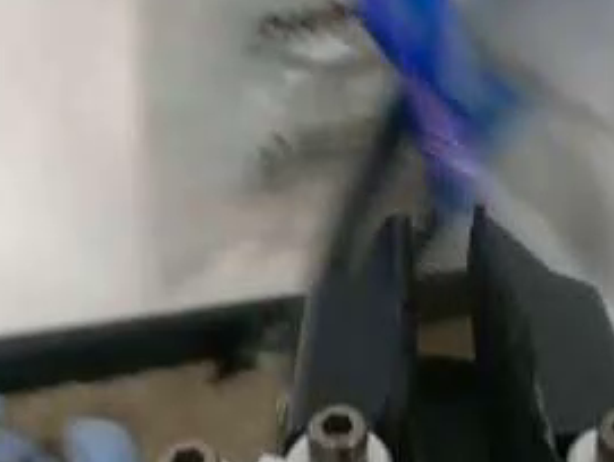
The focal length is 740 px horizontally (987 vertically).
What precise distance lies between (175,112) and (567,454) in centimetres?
32.3

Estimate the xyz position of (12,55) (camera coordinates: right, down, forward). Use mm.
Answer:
(-157, -70, 416)

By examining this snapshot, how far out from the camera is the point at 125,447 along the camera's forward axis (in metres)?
0.572

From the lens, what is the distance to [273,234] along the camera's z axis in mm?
447

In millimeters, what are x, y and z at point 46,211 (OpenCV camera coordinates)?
(-163, -8, 487)

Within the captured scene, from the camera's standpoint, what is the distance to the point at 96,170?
47.7cm

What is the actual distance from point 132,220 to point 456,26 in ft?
1.282

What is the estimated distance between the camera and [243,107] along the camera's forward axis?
399mm

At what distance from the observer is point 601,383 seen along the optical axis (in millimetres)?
93

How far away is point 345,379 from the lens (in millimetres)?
100

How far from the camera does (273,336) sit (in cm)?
63.1

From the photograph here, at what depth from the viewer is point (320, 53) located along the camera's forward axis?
0.402 m

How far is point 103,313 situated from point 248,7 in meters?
0.260

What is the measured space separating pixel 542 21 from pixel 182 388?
0.501 m

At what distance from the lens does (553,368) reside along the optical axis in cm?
9.6

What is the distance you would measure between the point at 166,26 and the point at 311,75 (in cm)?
8.1

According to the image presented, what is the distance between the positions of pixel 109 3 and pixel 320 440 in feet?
1.177

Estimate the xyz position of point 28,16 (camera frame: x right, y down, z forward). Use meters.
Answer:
(-0.145, -0.084, 0.406)
